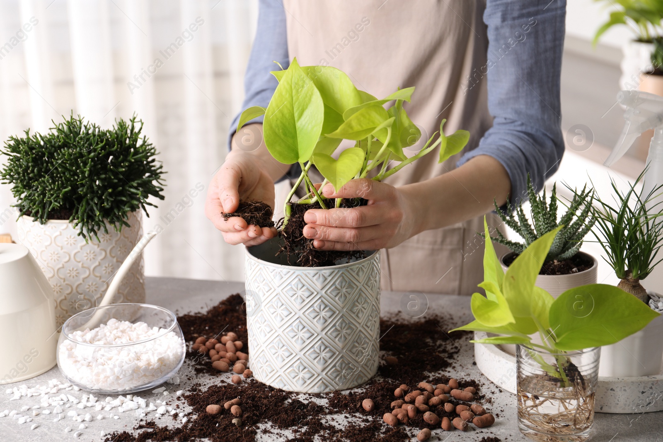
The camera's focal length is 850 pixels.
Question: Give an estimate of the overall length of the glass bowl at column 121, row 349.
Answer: 0.142 m.

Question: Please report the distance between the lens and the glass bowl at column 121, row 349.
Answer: 0.940 m.

